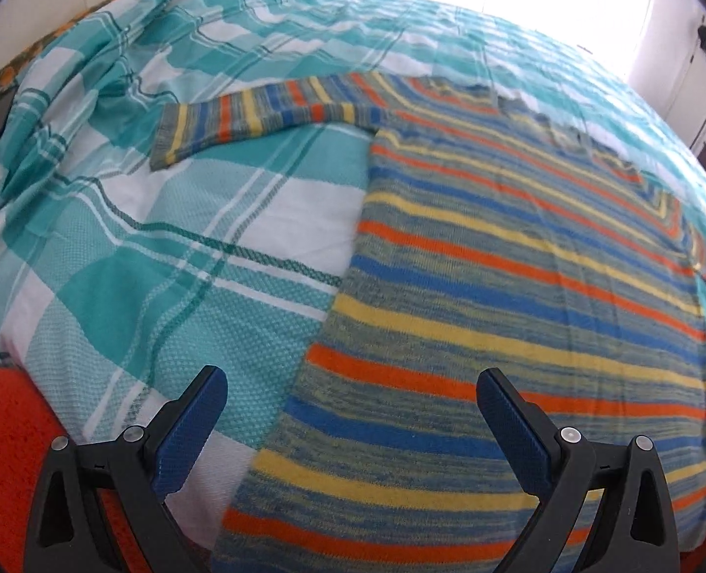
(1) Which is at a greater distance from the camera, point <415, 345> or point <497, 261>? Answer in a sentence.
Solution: Of point <415, 345> and point <497, 261>, the more remote from the camera is point <497, 261>.
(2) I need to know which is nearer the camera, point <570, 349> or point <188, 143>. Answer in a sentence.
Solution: Out of point <570, 349> and point <188, 143>, closest to the camera is point <570, 349>.
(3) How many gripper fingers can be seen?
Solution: There are two gripper fingers.
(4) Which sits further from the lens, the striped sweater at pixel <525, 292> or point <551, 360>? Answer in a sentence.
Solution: When point <551, 360> and the striped sweater at pixel <525, 292> are compared by camera distance, the farther is the striped sweater at pixel <525, 292>.
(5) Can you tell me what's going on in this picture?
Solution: A two-fingered gripper is held above a striped knit sweater spread out on a teal and white plaid cloth, with something red at the lower left.
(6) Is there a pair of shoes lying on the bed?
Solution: No, there are no shoes in view.
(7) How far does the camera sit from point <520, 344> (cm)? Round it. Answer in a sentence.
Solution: Point <520, 344> appears at a camera distance of 14 cm.
